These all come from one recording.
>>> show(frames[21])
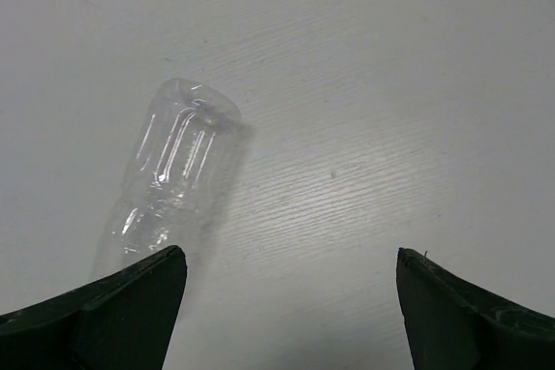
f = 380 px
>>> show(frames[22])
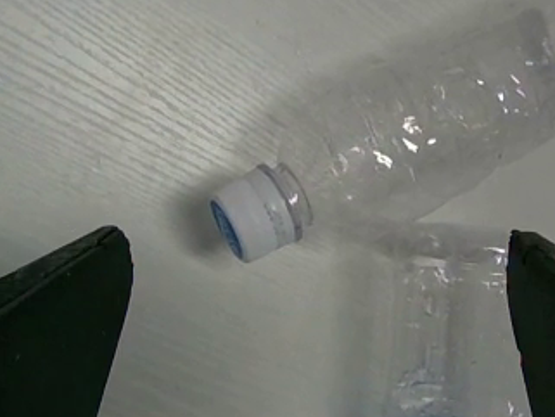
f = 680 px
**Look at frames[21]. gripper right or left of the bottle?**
right

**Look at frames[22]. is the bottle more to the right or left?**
right

